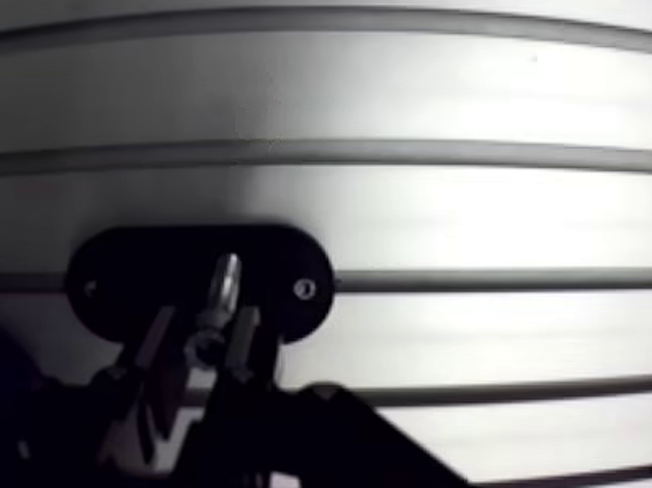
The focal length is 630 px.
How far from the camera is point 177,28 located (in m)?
0.225

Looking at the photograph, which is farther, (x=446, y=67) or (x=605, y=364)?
(x=605, y=364)

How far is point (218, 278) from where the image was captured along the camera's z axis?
0.200m

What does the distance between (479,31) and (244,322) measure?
5.73 inches

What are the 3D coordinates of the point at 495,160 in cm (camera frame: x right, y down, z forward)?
(6.7, -3.3, 23.9)

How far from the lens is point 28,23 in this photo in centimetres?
21.5

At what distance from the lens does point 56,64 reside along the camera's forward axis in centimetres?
22.0

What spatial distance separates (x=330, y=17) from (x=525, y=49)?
7.5cm

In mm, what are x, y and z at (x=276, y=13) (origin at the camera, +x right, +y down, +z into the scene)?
(-18, -87, 225)

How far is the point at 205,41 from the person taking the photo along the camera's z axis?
22.0 cm

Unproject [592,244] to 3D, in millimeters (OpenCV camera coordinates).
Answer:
(109, -1, 240)

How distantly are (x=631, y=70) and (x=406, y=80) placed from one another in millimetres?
94

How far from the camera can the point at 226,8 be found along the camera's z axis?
0.715ft

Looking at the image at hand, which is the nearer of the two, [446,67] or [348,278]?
[446,67]

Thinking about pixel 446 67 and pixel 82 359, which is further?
pixel 82 359

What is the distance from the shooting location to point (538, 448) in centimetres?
26.0

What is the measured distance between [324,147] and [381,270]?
53mm

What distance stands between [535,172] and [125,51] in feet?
0.536

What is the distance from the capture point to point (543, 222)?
0.238m

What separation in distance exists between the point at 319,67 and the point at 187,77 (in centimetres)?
4.9

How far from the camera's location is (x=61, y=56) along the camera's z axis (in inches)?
8.63
